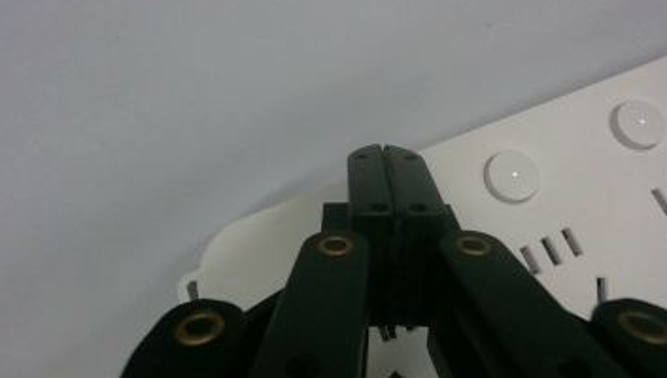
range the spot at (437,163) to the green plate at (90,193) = Not found.
round button pixel = (513,176)
closer one (the spot at (110,299), the spot at (384,280)) = The spot at (384,280).
